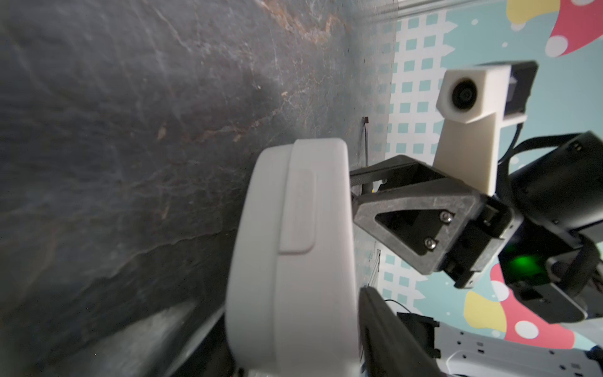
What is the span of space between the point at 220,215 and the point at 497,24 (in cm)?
85.3

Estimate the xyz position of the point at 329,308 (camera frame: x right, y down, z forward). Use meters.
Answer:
(0.008, 0.034, 0.062)

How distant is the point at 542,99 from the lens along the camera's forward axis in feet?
1.778

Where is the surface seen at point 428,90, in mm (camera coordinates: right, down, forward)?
(388, -268, 654)

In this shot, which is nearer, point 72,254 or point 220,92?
point 72,254

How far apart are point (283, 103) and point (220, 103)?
0.048m

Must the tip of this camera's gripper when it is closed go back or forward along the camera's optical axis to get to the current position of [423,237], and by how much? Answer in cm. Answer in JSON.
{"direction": "forward", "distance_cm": 6.0}

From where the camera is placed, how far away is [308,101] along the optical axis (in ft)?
0.511

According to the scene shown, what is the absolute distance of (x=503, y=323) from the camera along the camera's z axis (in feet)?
2.008

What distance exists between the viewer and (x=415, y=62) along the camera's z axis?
0.665 metres

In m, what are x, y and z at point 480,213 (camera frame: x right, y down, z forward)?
(0.125, 0.020, 0.149)

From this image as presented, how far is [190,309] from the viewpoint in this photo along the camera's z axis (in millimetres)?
83

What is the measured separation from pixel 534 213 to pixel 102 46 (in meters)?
0.271

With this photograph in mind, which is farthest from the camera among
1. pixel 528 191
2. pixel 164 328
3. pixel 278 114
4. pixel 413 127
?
pixel 413 127

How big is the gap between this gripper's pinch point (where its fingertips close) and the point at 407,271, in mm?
750

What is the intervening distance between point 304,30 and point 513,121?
0.151 meters

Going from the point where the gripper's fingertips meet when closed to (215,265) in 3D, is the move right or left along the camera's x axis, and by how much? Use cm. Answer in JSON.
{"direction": "left", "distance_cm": 3.9}

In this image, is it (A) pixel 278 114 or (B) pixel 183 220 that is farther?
(A) pixel 278 114

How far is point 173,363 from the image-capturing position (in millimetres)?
64

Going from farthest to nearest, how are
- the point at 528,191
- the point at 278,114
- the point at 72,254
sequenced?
the point at 528,191
the point at 278,114
the point at 72,254

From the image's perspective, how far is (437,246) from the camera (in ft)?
0.497

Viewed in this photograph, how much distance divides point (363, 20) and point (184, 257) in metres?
0.316

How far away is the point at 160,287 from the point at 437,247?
6.54 inches

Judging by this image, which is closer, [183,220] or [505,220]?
[183,220]

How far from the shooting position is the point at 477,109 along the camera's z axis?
0.439 feet

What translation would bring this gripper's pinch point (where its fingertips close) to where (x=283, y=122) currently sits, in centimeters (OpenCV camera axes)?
(-1.2, -8.5, 3.4)

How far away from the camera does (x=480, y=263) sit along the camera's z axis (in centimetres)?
15.1
